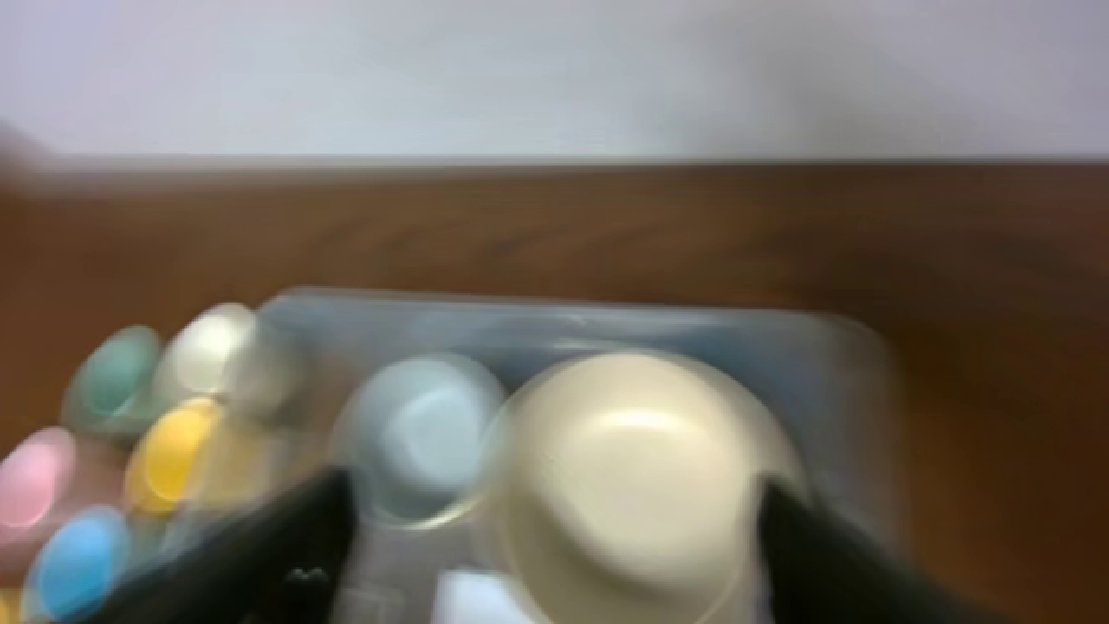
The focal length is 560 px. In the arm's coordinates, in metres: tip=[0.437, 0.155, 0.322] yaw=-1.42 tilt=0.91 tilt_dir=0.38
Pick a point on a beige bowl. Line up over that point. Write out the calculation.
Beige bowl: pixel (642, 442)
Going straight down, the gripper lands at: (681, 563)
Error right in the image: about -0.018 m
Error up in the image: about 0.073 m
Image right, in the arm's axes = (cos(yaw), sin(yaw)) = (cos(-1.42), sin(-1.42)) = (0.150, -0.989)
Image up, in the arm's axes = (-sin(yaw), cos(yaw)) = (0.989, 0.150)
Move = error right * image right + error up * image up = -0.018 * (0.150, -0.989) + 0.073 * (0.989, 0.150) = (0.069, 0.029) m
Target = tip + move = (0.437, 0.155) + (0.069, 0.029) = (0.506, 0.184) m
Distance to move = sqrt(0.069^2 + 0.029^2) = 0.075 m
Lined up to begin with (within 0.02 m)? 0.075 >= 0.02, so no
